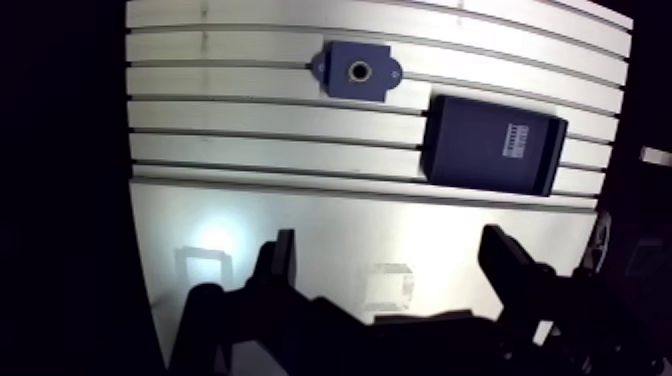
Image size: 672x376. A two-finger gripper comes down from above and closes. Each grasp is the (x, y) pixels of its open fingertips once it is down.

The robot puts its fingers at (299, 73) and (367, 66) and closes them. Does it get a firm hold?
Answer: No

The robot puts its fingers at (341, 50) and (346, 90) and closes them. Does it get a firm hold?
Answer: No

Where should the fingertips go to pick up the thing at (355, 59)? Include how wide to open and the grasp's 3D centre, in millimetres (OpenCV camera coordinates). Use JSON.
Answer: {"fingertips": [[355, 104], [359, 37]], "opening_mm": 90, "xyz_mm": [48, -159, 487]}

